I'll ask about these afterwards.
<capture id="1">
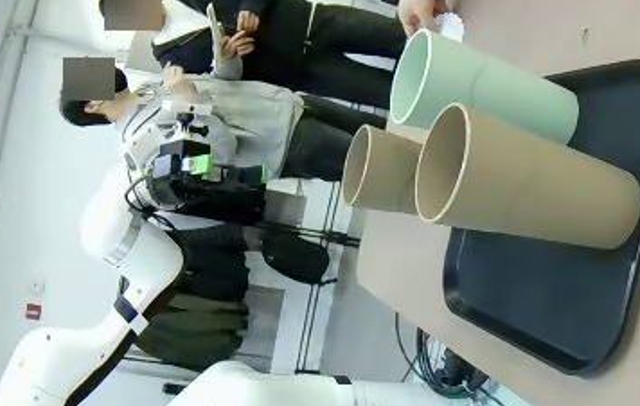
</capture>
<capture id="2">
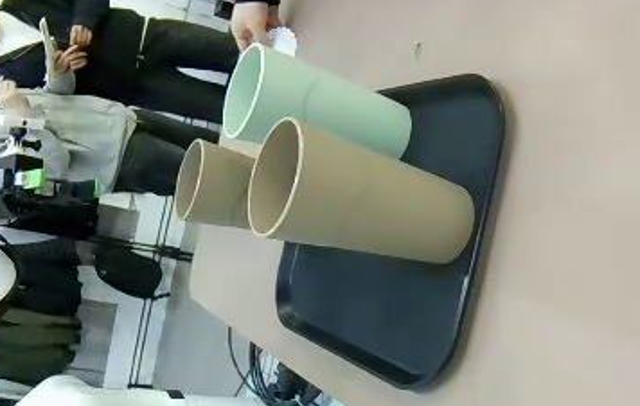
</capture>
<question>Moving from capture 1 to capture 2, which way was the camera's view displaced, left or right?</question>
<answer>right</answer>
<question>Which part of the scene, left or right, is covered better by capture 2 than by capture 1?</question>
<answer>right</answer>
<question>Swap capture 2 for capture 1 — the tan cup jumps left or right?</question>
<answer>right</answer>
